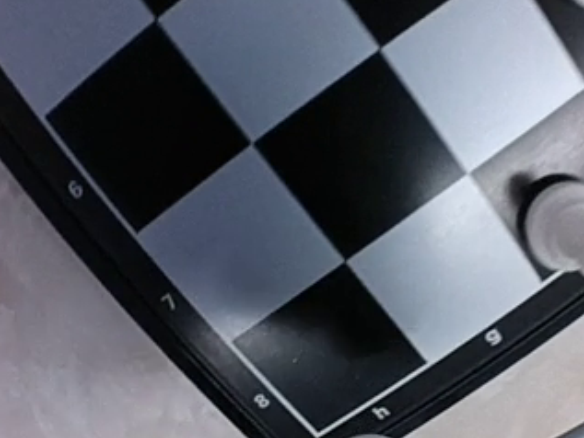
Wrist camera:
How far into the scene is pixel 192,46, counting from the camera? (in centimetres) Roughly is fine. 12 cm
For this image, determine the depth of pixel 196,124. (in centimetres) Roughly is fine. 13 cm
From where this photo was taken, how far away is pixel 269,115? (in centimetres) Roughly is fine. 13 cm
Okay, pixel 555,164 versus pixel 54,343: which one's closer to the camera? Pixel 555,164
